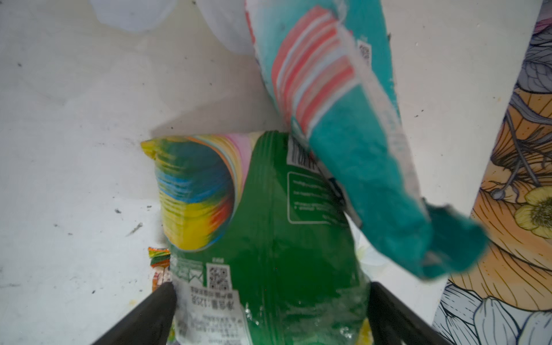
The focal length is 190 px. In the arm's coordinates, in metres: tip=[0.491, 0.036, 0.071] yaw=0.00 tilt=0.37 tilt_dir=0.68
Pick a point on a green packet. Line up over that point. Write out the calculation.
Green packet: at (269, 279)
Going straight down, the gripper lands at: (268, 293)
Offset right in the image ≈ -0.004 m
Offset up in the image ≈ 0.021 m
Image right, in the arm's axes = (cos(yaw), sin(yaw)) = (cos(0.00), sin(0.00)) = (1.000, 0.000)
Image up, in the arm's axes = (-sin(yaw), cos(yaw)) = (0.000, 1.000)
Move = offset right × image right + offset up × image up = -0.004 × (1.000, 0.000) + 0.021 × (0.000, 1.000) = (-0.004, 0.021) m
Target = tip + move = (0.491, 0.036) + (-0.004, 0.021) = (0.487, 0.057) m
Length of the move = √((-0.004)² + 0.021²) = 0.021 m
Already lined up (within 0.02 m)? 0.021 ≥ 0.02, so no
